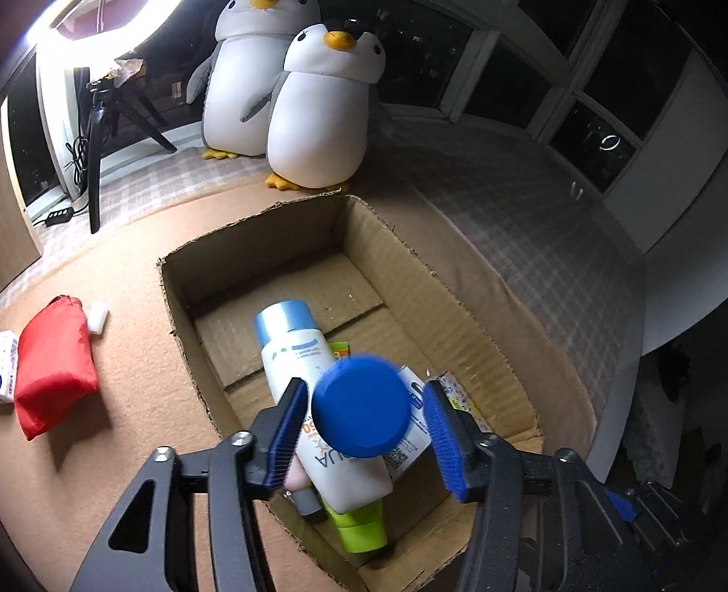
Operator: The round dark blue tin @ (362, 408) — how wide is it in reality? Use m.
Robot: 0.04 meters
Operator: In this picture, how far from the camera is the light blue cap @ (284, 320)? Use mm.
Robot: 182 millimeters
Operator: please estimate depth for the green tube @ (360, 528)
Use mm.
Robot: 127 millimeters
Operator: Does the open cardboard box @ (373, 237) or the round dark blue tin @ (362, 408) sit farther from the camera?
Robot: the open cardboard box
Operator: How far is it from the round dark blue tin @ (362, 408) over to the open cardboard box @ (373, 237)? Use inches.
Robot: 6 inches
